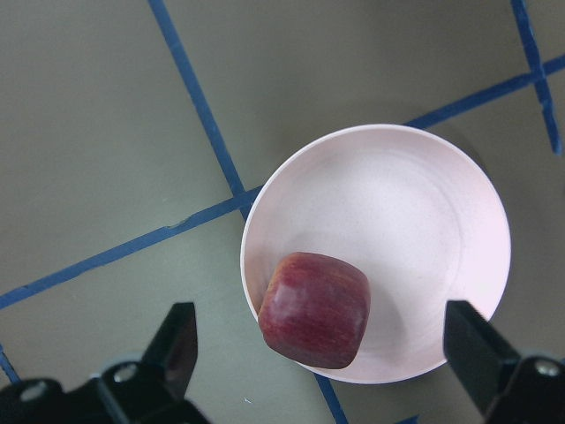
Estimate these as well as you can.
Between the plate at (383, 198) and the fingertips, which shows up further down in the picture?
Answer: the fingertips
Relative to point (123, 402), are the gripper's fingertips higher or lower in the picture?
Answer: higher
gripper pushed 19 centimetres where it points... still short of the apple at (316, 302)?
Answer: nope
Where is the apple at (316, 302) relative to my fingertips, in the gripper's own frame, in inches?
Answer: right by 0.1, down by 1.5, forward by 3.6
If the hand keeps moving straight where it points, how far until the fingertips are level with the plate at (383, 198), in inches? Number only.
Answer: 6.4
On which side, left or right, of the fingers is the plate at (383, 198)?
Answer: right
